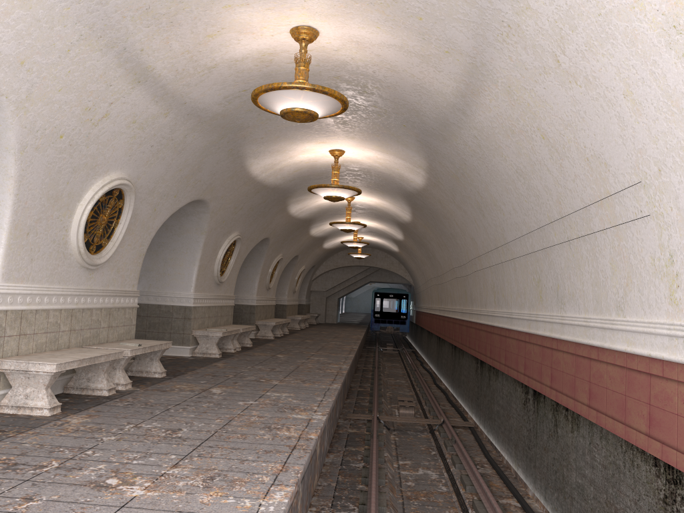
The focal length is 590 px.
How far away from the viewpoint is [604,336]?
5.07 metres

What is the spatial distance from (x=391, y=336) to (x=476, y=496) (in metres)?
36.5

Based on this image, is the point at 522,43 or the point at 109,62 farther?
the point at 109,62

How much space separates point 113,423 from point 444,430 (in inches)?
259

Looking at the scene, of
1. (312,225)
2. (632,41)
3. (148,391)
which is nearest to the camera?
(632,41)

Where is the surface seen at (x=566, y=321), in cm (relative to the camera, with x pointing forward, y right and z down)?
(607, 230, 67)

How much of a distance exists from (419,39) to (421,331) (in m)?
22.5

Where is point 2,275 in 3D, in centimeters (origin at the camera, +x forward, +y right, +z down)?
(571, -327, 18)

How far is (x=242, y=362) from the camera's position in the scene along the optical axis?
434 inches

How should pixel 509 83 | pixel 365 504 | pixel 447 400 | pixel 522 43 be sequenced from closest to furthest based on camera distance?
1. pixel 522 43
2. pixel 509 83
3. pixel 365 504
4. pixel 447 400

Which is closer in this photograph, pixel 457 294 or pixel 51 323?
pixel 51 323

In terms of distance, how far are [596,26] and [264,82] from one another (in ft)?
15.0

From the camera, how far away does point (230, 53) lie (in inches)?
254

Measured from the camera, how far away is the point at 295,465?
14.5 feet

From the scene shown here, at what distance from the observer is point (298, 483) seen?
414cm

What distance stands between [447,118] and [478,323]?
17.7 feet

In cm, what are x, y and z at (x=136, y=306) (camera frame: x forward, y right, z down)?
(886, -307, 74)

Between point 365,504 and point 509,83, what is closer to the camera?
point 509,83

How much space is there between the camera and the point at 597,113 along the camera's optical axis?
4.31 meters

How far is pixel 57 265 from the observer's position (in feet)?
21.8

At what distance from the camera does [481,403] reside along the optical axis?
37.2 ft

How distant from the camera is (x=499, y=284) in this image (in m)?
9.40

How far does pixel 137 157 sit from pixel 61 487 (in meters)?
4.62
